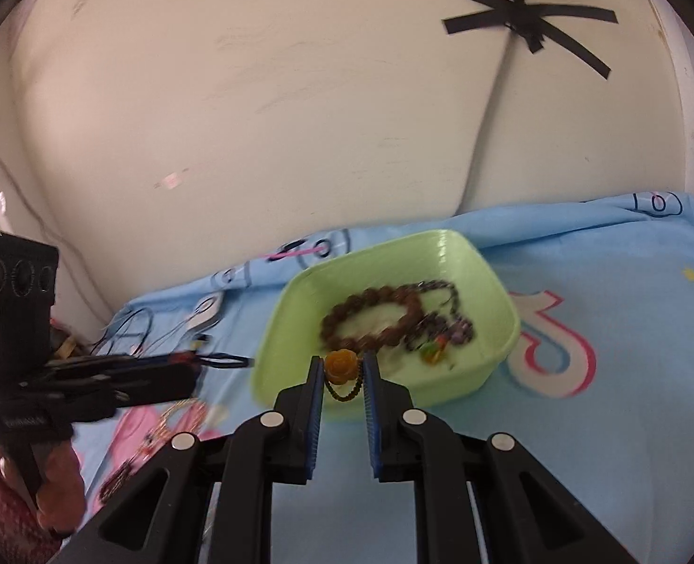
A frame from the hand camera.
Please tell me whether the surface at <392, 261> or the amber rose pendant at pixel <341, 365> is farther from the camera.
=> The surface at <392, 261>
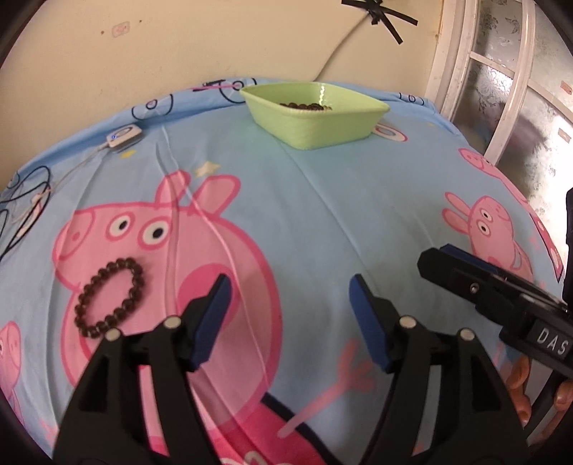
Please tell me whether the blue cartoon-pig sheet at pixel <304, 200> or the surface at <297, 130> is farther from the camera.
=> The surface at <297, 130>
